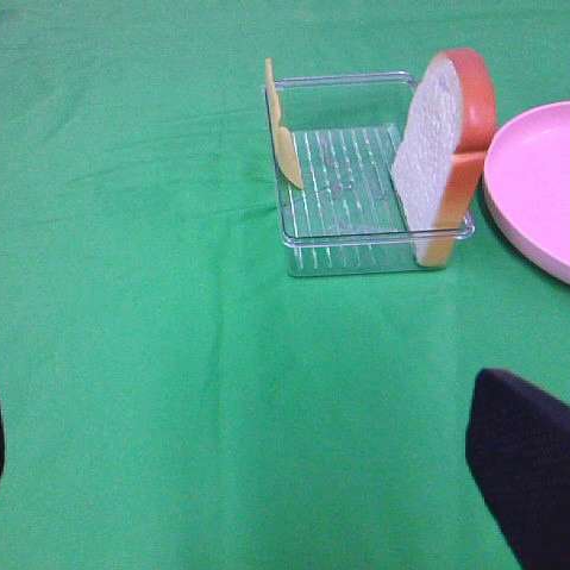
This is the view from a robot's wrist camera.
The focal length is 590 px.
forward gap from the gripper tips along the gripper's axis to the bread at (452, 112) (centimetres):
27.0
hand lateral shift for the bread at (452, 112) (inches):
5.5 right
